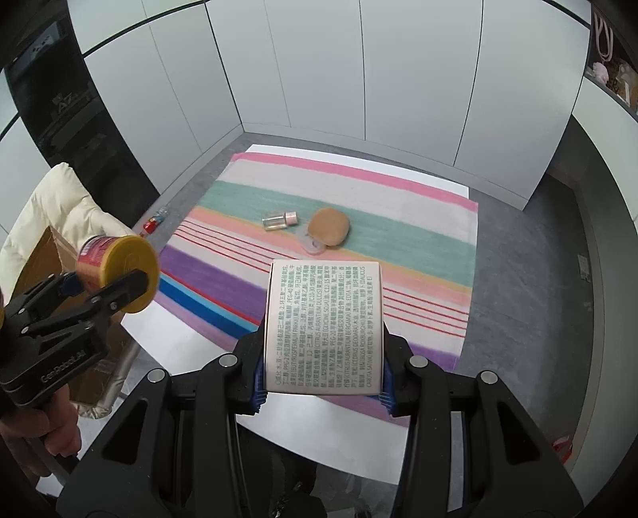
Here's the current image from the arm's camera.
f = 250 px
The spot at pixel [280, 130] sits 1374 mm from the camera.
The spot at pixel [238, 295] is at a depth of 360 mm.
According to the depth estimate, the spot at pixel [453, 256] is 353 mm from the camera.
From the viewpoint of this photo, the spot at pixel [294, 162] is 518 mm away.
